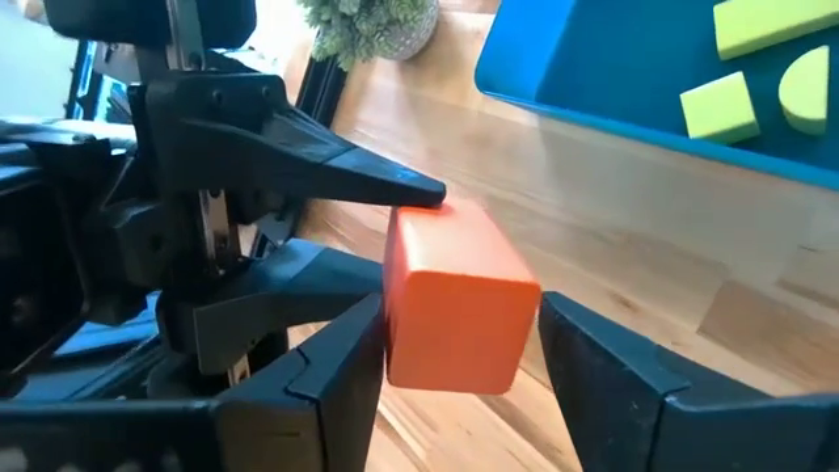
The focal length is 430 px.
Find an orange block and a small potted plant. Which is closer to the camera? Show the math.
Orange block: at (462, 286), depth ~ 9.2 cm
Small potted plant: at (369, 28), depth ~ 37.4 cm
Comparison: 9.2 < 37.4
Closer to the camera: orange block
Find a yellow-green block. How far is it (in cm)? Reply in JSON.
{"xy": [717, 109], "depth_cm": 23.3}
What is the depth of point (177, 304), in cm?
14.7
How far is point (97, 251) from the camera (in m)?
0.134
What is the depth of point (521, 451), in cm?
32.0
